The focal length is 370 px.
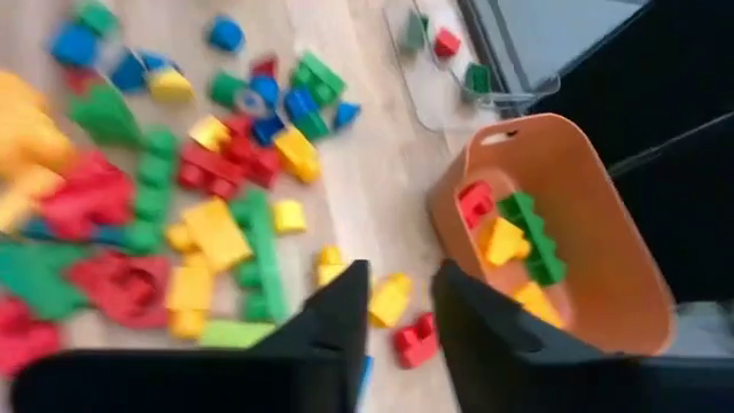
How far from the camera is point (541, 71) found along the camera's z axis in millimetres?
2023

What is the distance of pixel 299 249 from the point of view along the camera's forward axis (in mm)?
403

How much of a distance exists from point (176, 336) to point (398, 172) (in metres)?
0.304

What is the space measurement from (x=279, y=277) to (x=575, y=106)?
62.91 inches

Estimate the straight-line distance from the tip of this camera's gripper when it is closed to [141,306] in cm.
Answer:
30.3

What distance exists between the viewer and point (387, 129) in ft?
1.622

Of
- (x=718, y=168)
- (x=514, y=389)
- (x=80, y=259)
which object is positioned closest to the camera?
(x=514, y=389)

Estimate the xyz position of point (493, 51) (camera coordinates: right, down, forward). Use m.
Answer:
(0.198, -0.250, 0.587)

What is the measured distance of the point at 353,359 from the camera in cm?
7.1

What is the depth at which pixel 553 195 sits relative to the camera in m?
0.487

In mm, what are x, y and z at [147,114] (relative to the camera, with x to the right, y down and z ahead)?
(-237, -101, 394)

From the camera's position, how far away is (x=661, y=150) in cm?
122.4

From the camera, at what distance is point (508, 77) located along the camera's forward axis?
0.573 m

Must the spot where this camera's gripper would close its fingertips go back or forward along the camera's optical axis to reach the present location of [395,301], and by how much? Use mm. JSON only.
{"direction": "forward", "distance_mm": 280}

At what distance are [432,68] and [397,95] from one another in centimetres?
8.8

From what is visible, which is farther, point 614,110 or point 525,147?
point 614,110

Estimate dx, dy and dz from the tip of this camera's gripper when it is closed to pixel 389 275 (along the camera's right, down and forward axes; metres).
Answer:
(0.012, 0.058, 0.315)

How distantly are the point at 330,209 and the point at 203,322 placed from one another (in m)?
0.175

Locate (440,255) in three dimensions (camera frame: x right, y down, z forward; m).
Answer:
(0.089, 0.058, 0.460)

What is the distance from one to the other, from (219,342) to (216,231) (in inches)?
4.02

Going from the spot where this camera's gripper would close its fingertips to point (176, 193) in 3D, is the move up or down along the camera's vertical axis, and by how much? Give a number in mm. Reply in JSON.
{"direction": "up", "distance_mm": 34}

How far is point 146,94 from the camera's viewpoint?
400 mm

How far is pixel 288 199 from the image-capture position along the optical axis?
0.417 m

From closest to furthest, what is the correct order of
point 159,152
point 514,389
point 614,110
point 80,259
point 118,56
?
1. point 514,389
2. point 80,259
3. point 159,152
4. point 118,56
5. point 614,110

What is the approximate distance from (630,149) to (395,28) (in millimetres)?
1184

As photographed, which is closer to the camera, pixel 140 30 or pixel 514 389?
pixel 514 389

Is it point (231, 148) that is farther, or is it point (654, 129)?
point (654, 129)
